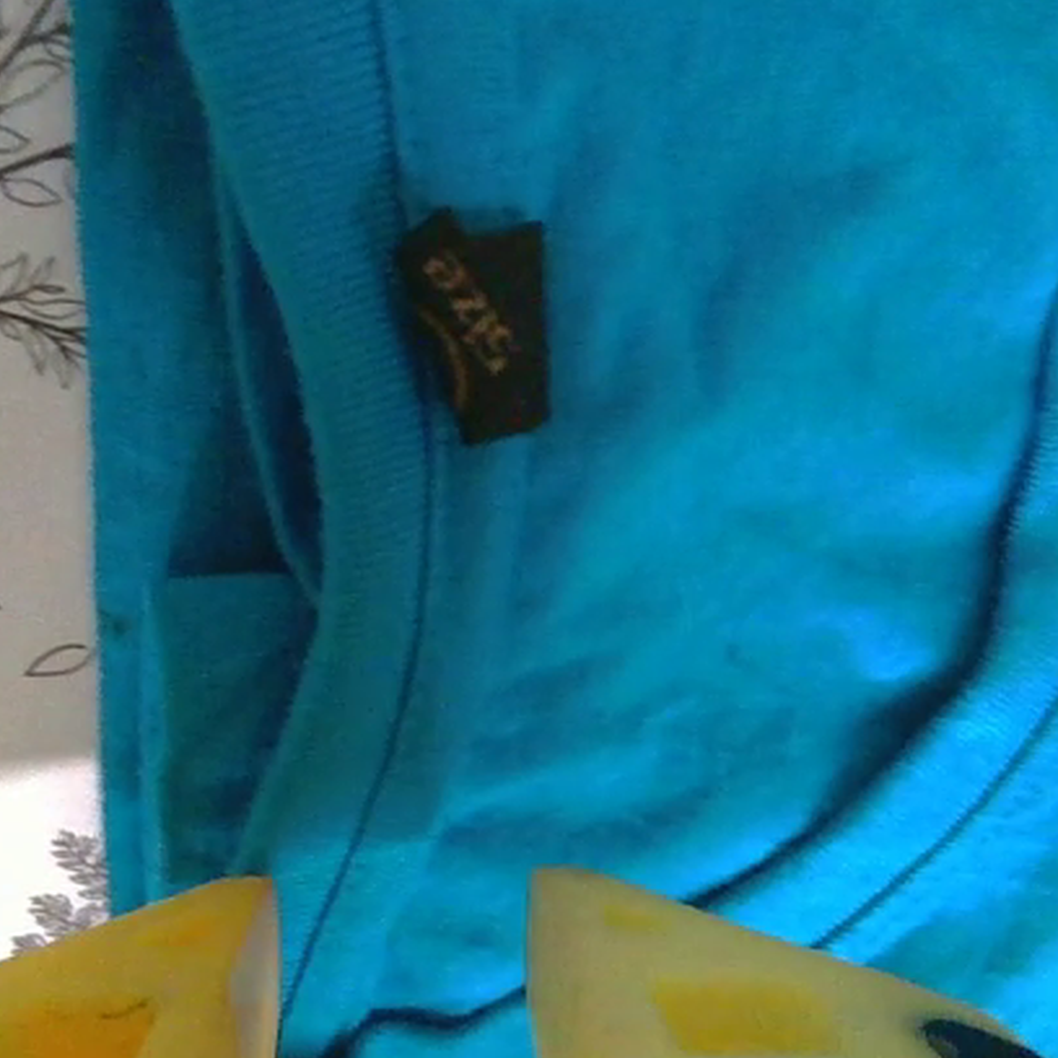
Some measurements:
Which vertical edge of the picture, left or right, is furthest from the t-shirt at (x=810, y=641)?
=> left
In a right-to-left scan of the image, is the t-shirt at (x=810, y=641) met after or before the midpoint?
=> before
